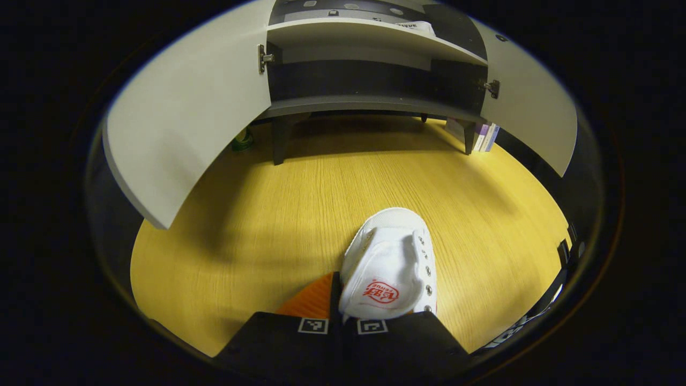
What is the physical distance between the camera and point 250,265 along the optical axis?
173 millimetres

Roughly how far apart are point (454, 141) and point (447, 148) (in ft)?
0.26

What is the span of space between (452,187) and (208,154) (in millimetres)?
348

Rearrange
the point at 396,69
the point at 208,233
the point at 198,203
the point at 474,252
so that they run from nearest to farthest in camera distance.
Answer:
the point at 474,252 < the point at 208,233 < the point at 198,203 < the point at 396,69

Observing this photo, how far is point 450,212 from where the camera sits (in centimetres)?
22.7

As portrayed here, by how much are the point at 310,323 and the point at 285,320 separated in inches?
0.51

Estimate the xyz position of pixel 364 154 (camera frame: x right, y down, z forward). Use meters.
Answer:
(0.047, -0.093, 0.339)

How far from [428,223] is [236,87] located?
304 mm

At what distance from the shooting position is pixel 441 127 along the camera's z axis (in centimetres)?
49.1

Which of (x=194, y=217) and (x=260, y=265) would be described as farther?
(x=194, y=217)

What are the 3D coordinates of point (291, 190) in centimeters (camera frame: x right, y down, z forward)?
(-8.1, -0.9, 26.8)

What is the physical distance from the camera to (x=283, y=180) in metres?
0.28

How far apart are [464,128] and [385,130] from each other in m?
0.22

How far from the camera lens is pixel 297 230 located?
0.21 meters

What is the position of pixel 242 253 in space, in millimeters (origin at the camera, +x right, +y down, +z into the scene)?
(-129, 86, 185)

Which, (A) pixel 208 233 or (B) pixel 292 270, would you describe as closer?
(B) pixel 292 270

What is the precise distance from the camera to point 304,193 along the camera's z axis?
263 mm

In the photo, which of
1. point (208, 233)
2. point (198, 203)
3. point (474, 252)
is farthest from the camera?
point (198, 203)

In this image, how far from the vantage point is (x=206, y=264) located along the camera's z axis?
16.5 cm

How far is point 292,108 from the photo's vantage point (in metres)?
0.21

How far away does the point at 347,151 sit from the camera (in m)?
0.35

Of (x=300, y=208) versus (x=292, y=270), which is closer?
(x=292, y=270)
